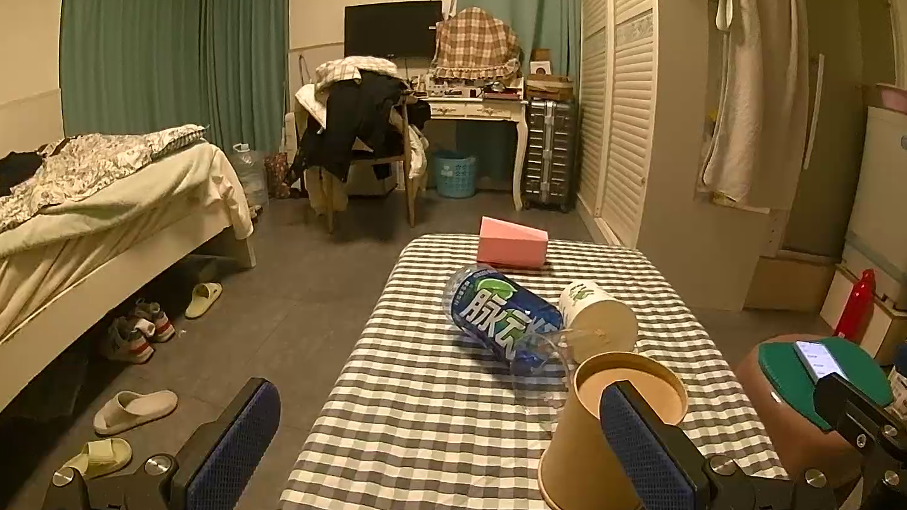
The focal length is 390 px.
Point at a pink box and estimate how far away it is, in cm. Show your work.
Location: (511, 245)
Opposite edges: (479, 239), (546, 248)
Size in the image = sqrt((546 - 479)**2 + (248 - 239)**2) = 68 px
True size ~ 9.5 cm
Depth = focal length * true size / size in the image = 390 * 9.5 / 68 = 54.5 cm
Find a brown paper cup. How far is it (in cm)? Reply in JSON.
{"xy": [582, 479], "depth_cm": 19.1}
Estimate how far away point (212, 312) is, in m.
1.32
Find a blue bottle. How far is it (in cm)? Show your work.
Location: (501, 313)
Opposite edges: (483, 343), (520, 285)
Size in the image = sqrt((520 - 483)**2 + (343 - 285)**2) = 69 px
True size ~ 6.2 cm
Depth = focal length * true size / size in the image = 390 * 6.2 / 69 = 35.0 cm
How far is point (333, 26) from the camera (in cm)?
248.8
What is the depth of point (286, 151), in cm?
288.7
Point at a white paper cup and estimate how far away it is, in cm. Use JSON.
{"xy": [603, 325], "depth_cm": 32.5}
